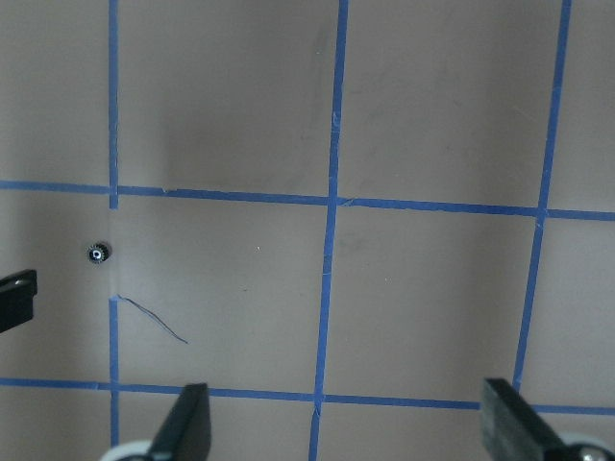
To line the gripper up with the small black toothed bearing gear, it needs to move 25 centimetres to the left.
The approach depth from the fingertips to the small black toothed bearing gear is about 34 centimetres.
